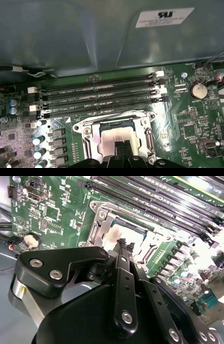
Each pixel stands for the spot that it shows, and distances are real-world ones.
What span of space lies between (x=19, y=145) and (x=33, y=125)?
0.03 metres

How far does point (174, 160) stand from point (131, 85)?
0.11m

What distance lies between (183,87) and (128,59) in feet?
0.29

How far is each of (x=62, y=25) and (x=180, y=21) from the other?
7.1cm

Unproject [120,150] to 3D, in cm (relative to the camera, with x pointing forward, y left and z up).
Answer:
(14.1, -0.8, -6.3)

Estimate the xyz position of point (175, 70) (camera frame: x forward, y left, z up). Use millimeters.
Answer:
(199, -84, 18)

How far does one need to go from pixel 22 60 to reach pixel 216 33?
16.3 centimetres

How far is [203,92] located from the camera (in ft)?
0.63

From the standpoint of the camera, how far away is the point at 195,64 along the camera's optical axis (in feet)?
0.66

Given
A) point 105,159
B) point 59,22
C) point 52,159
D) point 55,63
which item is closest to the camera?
point 59,22

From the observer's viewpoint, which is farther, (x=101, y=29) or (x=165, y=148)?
(x=165, y=148)

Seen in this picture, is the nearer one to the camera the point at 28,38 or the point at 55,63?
the point at 28,38

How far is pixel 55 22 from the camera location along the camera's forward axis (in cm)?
8.2

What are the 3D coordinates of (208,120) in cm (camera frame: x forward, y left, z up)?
(19.2, -12.6, -4.8)

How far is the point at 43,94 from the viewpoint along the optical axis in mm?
179

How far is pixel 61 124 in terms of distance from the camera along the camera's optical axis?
7.05 inches

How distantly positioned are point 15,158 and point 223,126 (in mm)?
257

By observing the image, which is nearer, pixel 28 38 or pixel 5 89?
pixel 28 38

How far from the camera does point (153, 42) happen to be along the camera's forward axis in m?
0.12

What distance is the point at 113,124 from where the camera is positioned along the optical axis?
0.18m

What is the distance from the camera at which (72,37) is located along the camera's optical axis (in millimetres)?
100

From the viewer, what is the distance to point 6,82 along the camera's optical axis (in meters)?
0.18

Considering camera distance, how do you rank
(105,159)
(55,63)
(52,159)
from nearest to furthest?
(105,159) < (55,63) < (52,159)
